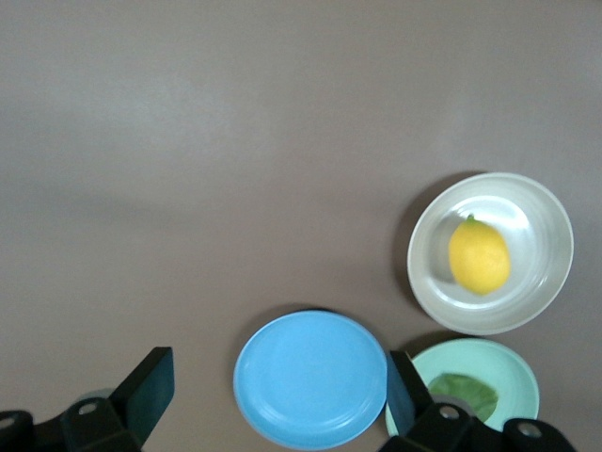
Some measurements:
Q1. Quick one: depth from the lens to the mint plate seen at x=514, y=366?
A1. About 18.4 inches.

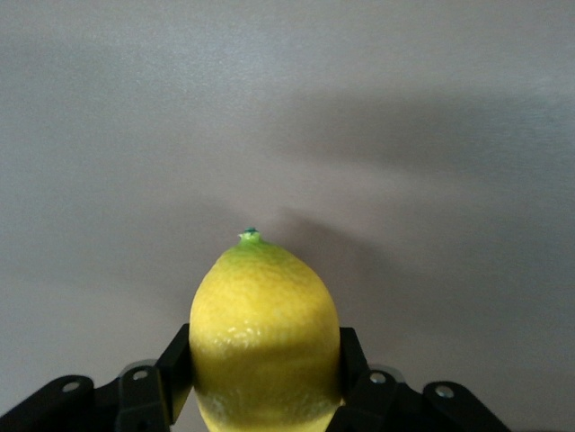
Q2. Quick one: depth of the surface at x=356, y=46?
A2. About 6.3 inches.

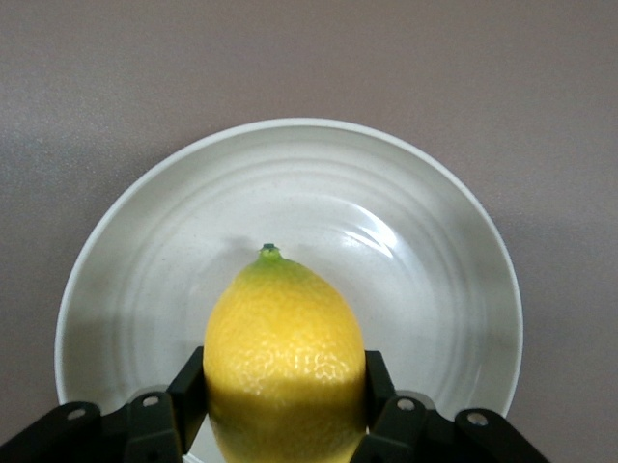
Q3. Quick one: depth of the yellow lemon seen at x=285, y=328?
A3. About 5.0 inches.

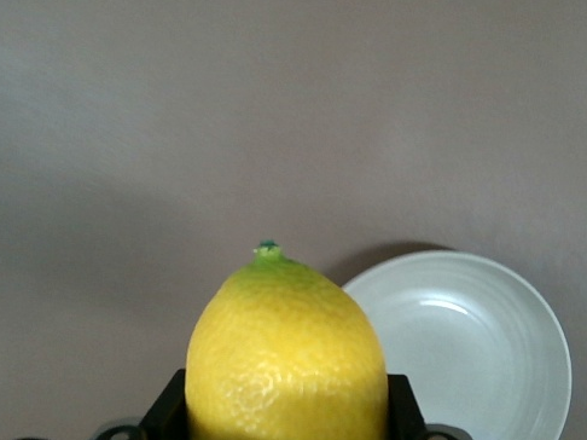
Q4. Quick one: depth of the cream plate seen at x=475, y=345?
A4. About 12.7 inches.

